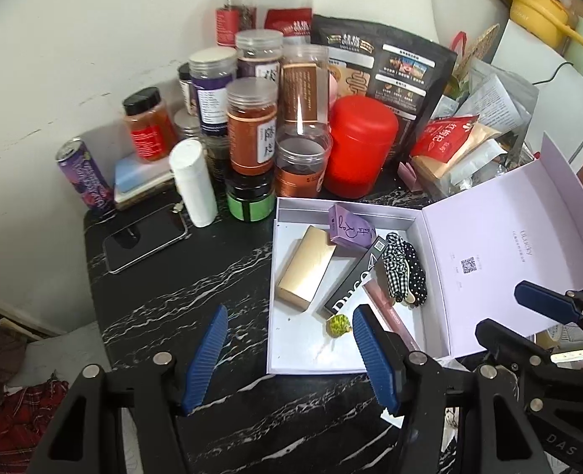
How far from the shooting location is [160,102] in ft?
0.993

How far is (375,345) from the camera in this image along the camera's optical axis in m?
0.086

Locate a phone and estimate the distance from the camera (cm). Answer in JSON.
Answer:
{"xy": [144, 242], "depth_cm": 35.3}

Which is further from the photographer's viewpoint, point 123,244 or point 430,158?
point 430,158

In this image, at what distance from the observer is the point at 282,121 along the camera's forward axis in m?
0.309

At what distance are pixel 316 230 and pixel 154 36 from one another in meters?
0.372

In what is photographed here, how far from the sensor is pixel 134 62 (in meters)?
0.259

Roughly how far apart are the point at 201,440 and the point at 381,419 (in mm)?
228

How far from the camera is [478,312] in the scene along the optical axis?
0.802ft

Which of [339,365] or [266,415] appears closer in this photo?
[266,415]

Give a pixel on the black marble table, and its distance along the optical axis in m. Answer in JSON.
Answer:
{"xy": [171, 292], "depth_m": 0.323}

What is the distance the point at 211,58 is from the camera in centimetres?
23.5

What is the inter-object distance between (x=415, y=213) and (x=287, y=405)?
12.79 inches

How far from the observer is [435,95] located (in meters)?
0.323

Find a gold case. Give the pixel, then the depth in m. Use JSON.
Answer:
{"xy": [307, 269], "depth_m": 0.312}

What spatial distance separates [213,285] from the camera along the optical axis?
0.336 meters

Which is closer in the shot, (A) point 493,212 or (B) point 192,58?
(B) point 192,58

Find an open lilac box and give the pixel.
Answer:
[512, 257]

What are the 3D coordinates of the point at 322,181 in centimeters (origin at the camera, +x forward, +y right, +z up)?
(39.2, 4.8, 8.7)

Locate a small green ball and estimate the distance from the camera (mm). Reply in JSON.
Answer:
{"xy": [339, 326], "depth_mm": 294}

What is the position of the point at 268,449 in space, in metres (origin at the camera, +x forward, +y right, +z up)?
(0.230, -0.027, -0.255)

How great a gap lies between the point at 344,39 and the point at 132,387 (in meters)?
0.466
